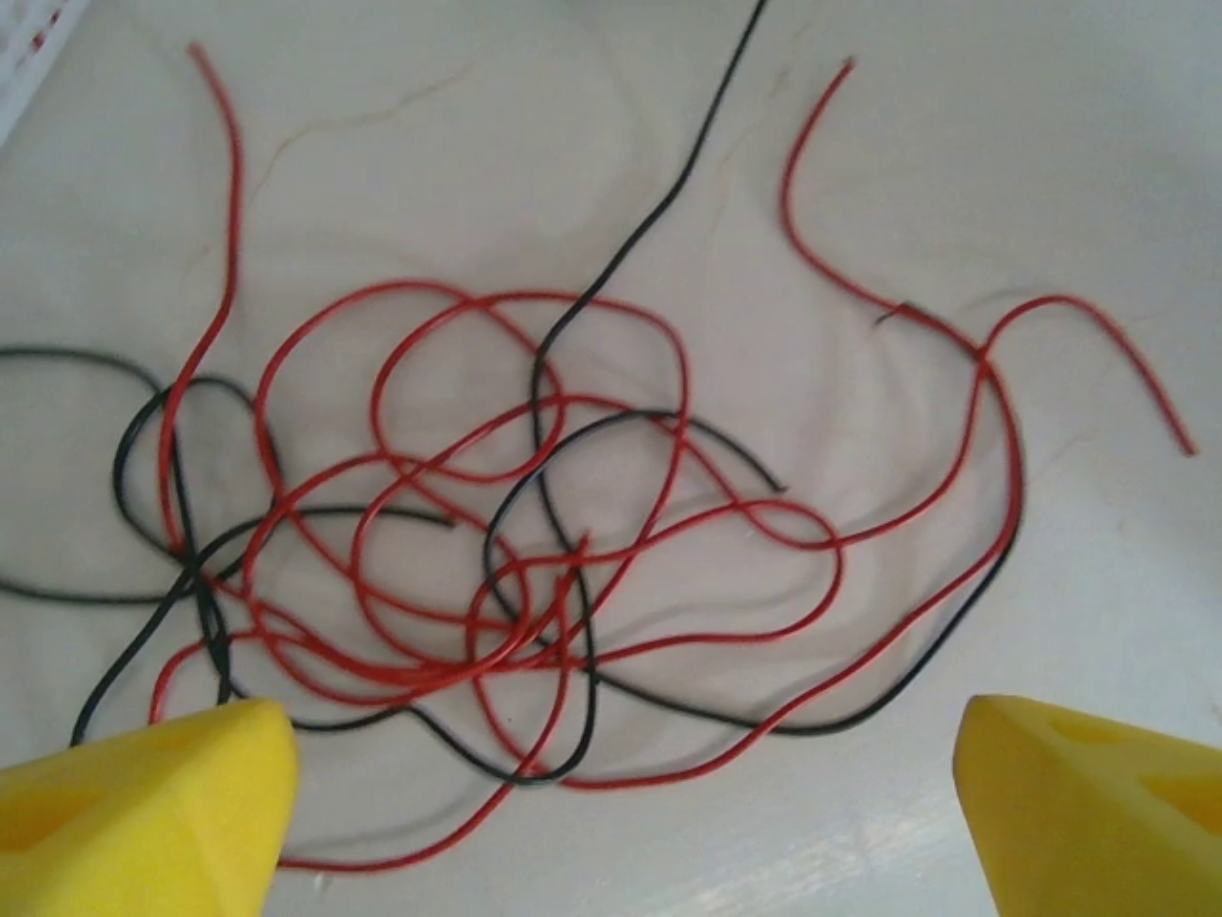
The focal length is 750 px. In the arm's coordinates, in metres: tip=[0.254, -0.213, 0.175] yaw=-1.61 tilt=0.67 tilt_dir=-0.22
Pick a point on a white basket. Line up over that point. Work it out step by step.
White basket: pixel (31, 42)
Spot straight below the gripper: (557, 667)
Error right in the picture ≈ -0.170 m
Error up in the picture ≈ 0.195 m
Picture right, in the arm's axes = (cos(yaw), sin(yaw)) = (cos(-1.61), sin(-1.61)) = (-0.039, -0.999)
Picture up, in the arm's axes = (-sin(yaw), cos(yaw)) = (0.999, -0.039)
Move = error right * picture right + error up * picture up = -0.170 * (-0.039, -0.999) + 0.195 * (0.999, -0.039) = (0.201, 0.162) m
Target = tip + move = (0.254, -0.213) + (0.201, 0.162) = (0.455, -0.051) m
Distance to move = sqrt(0.201^2 + 0.162^2) = 0.258 m
Already lined up (within 0.02 m)? 0.258 >= 0.02, so no
